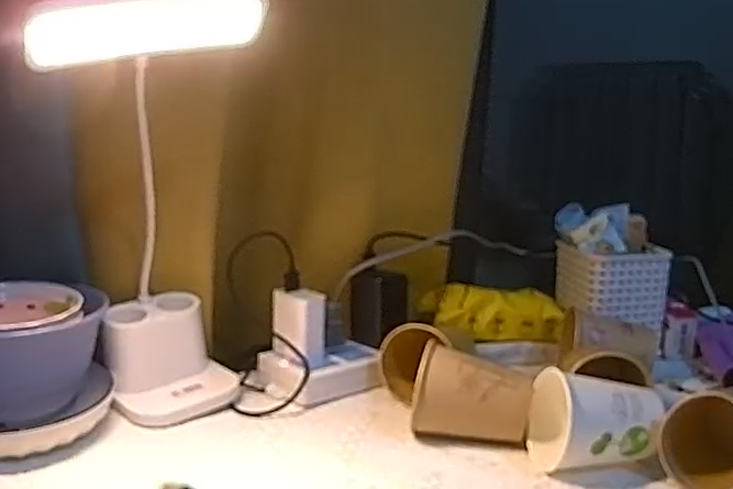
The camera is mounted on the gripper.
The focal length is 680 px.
(1) What's the distance to the white basket from the camera position? Reply in plain English.
Solution: Approximately 671 millimetres.
(2) Before I pick it up, is the paper cup at pixel x=588, y=422 wider than 30 millimetres?
Solution: yes
(3) Need to know how long the paper cup at pixel x=588, y=422 is before moving on. Reply in plain English.
Solution: That's around 92 millimetres.
(4) So how far away from us is the paper cup at pixel x=588, y=422 in this picture? Reply in plain English.
Solution: Roughly 437 millimetres.
